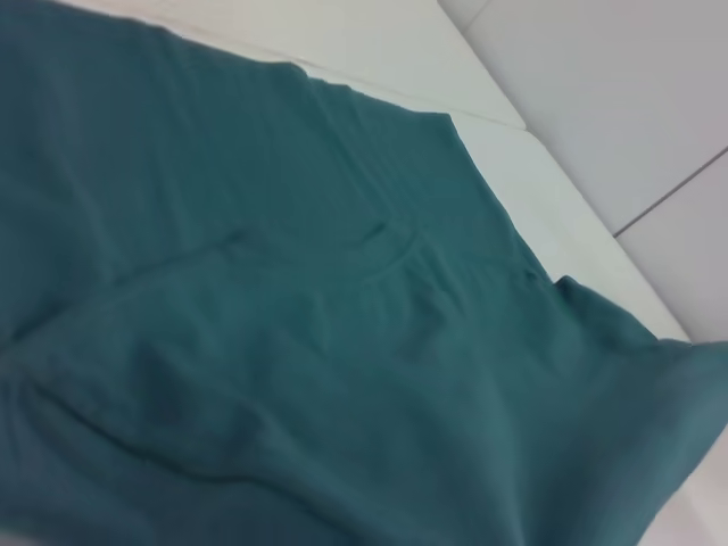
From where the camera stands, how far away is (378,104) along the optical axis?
0.646m

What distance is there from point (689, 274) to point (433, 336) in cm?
55.5

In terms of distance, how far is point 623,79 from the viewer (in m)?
0.900

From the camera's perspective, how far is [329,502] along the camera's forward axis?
0.300 metres

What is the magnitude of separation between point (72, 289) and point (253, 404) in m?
0.091

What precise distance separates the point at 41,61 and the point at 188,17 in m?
0.164

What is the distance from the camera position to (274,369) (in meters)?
0.331

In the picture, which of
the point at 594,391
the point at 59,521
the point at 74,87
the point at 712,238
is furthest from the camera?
the point at 712,238

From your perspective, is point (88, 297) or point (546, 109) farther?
point (546, 109)

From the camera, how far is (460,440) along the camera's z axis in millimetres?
383

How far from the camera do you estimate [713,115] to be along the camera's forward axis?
0.838m

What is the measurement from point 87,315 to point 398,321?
0.647 ft

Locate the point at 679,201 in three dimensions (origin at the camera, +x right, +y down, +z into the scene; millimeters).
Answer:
(399, -94, 865)

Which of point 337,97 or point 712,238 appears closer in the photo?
point 337,97

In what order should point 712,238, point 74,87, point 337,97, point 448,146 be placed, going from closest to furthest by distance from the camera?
point 74,87 < point 337,97 < point 448,146 < point 712,238

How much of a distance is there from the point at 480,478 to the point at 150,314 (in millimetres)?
195

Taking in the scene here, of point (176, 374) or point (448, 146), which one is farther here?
point (448, 146)

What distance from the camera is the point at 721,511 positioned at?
1.959 ft

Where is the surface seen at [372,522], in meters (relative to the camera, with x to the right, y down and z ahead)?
(0.007, 0.109, 0.309)

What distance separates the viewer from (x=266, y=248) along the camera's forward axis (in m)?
0.393

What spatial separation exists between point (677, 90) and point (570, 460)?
59.8cm

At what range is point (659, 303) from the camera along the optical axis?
0.859 meters

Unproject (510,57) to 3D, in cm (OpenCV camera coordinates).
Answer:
(21.9, -31.5, 99.7)
